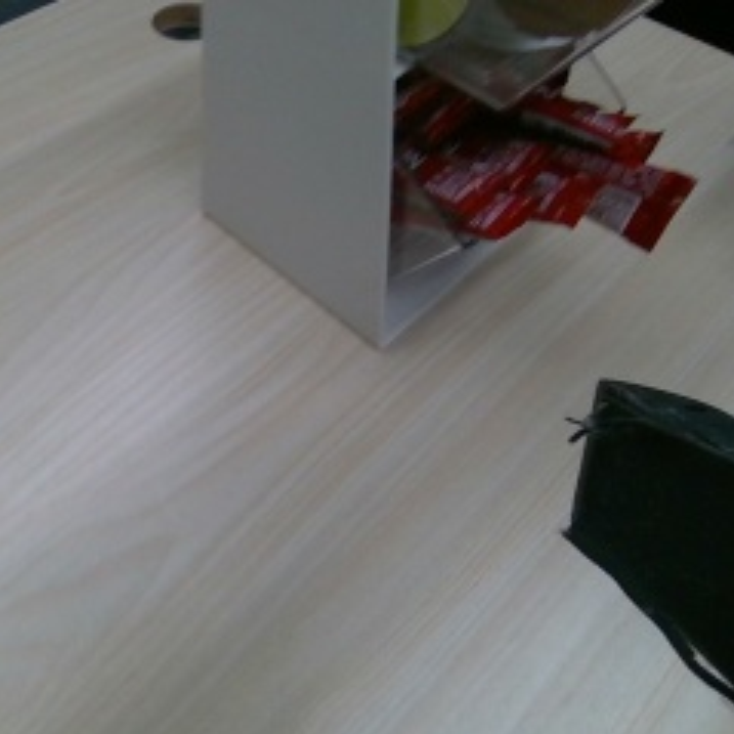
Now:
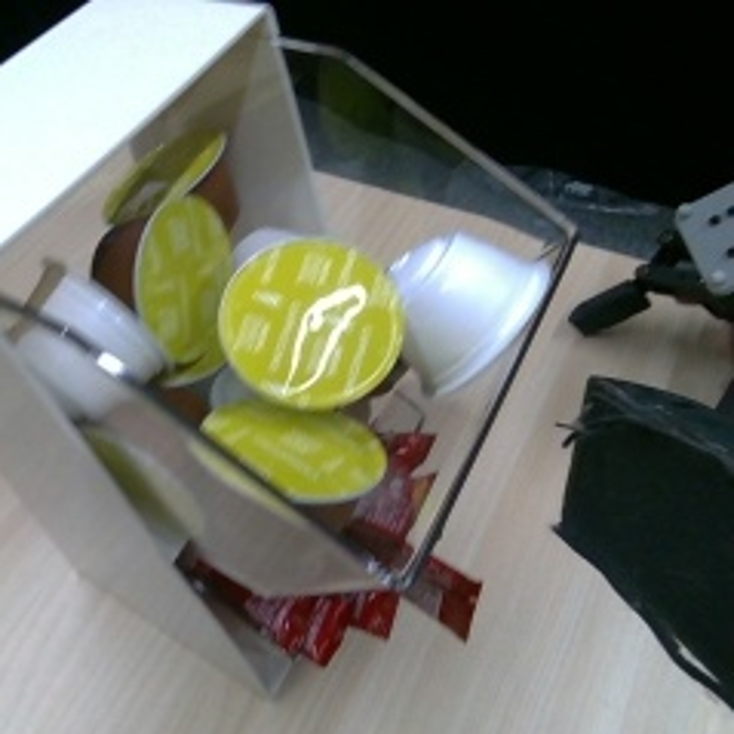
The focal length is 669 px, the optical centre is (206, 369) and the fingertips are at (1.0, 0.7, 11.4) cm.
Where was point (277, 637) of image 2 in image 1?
[455, 213]
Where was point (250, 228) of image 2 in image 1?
out of view
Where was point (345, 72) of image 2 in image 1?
out of view
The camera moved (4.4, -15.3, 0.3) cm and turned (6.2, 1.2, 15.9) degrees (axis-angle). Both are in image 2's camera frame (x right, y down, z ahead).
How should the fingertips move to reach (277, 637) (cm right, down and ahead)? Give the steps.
In image 1: (455, 213)
Lens distortion: small
Without the rotation = (455, 213) rotated by (-6.2, -1.2, -15.9) degrees = (393, 230)
Disparity in y = 230 - 637 = -407 px
Pixels from centre = 230 - 369 = -139 px
Depth = (focal length · move down - pixels from centre · move ahead) / disparity = (669 · (-15.3) - (-139) · 0.3) / (-407) = (-10235.7 - (-41.7)) / (-407) = -10194 / (-407) = 25.0 cm
Right of the camera = (x - centre x) · depth / focal length = (277 - 206) · 25.0 / 669 = 2.7 cm
Down from the camera = (y - centre y) · depth / focal length = (637 - 369) · 25.0 / 669 = 10.0 cm
From the fingertips = (right, down, depth) - fingertips = (2.7, 10.0, 25.0) - (1.0, 0.7, 11.4) = (1.7, 9.3, 13.6) cm
If I closed now, would that point be between the fingertips? no
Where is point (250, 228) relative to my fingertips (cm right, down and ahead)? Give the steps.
In image 1: out of view, so can't triangulate
Depth by eye ≈ 26.3 cm
Right of the camera = (x - centre x) · depth / focal length = (250 - 206) · 26.3 / 669 = 1.7 cm
Down from the camera = (y - centre y) · depth / focal length = (228 - 369) · 26.3 / 669 = -5.5 cm
From the fingertips = (right, down, depth) - fingertips = (1.7, -5.5, 26.3) - (1.0, 0.7, 11.4) = (0.7, -6.2, 14.9) cm
If I closed now, would that point be between the fingertips? no
